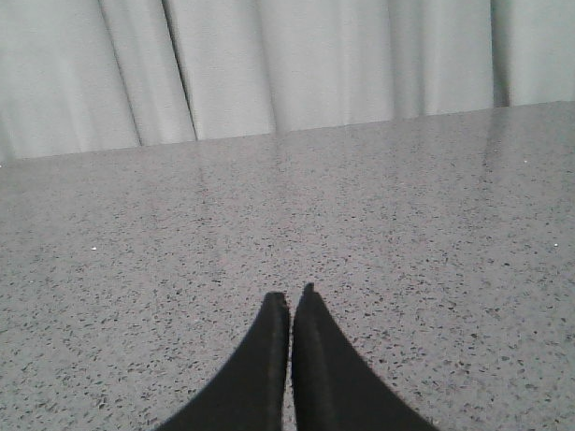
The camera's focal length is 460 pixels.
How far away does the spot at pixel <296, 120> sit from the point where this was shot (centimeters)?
62.3 centimeters
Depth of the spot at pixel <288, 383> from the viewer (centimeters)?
20.7 centimeters
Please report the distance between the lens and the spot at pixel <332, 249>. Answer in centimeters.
32.3 centimeters
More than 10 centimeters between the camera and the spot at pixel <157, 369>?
Yes
